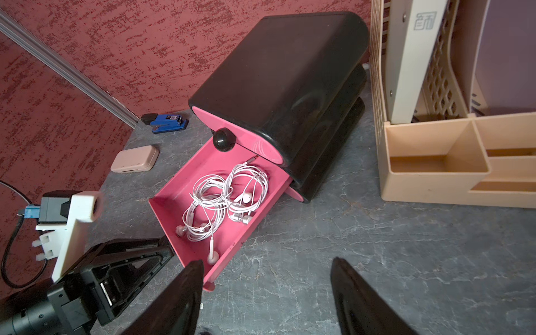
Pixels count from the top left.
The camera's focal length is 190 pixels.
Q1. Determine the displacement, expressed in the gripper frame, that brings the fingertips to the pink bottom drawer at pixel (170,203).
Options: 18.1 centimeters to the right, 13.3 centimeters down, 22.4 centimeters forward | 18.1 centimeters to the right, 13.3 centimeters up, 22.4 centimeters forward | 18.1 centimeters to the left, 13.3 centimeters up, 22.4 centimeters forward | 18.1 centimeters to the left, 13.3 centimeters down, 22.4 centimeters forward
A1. 18.1 centimeters to the left, 13.3 centimeters down, 22.4 centimeters forward

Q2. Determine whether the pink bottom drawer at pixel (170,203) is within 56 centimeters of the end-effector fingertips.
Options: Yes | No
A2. Yes

